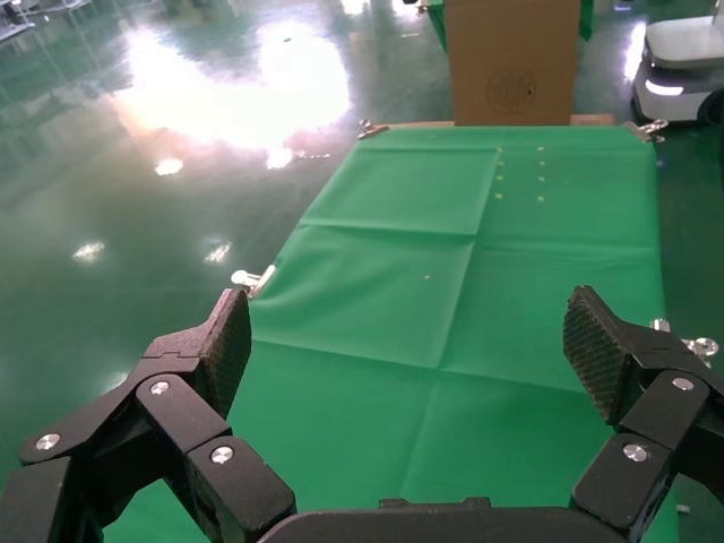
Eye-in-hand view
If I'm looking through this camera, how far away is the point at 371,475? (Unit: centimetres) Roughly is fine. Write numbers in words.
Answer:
Fifty-four centimetres
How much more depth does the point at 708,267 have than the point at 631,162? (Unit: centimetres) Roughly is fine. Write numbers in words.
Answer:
Fifty-six centimetres
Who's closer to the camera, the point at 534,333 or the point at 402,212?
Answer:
The point at 534,333
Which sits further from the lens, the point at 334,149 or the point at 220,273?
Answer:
The point at 334,149
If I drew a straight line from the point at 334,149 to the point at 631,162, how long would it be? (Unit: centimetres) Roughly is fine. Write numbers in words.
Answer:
One hundred sixty-nine centimetres
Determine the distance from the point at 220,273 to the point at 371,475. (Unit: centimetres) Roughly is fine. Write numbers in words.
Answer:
One hundred forty-seven centimetres
